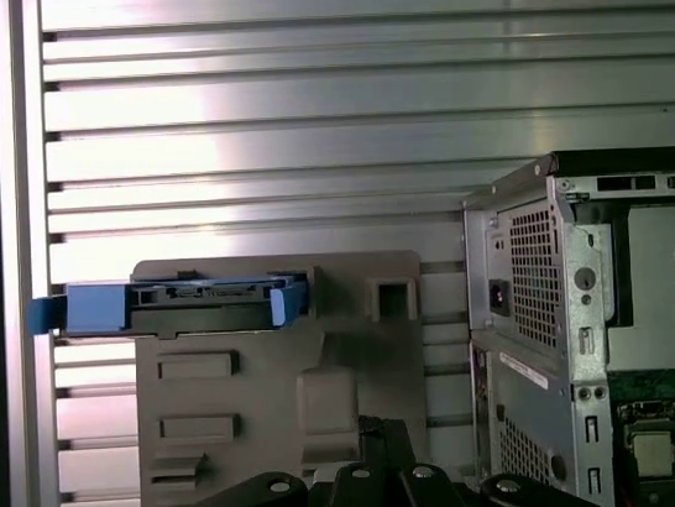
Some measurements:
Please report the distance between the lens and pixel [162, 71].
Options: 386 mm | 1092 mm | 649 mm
386 mm

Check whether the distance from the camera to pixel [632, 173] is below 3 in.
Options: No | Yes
No

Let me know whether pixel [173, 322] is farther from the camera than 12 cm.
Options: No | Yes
Yes

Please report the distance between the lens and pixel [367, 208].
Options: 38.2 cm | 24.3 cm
38.2 cm

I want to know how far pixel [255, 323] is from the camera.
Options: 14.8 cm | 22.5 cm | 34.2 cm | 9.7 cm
22.5 cm

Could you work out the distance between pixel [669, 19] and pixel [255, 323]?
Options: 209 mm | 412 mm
412 mm

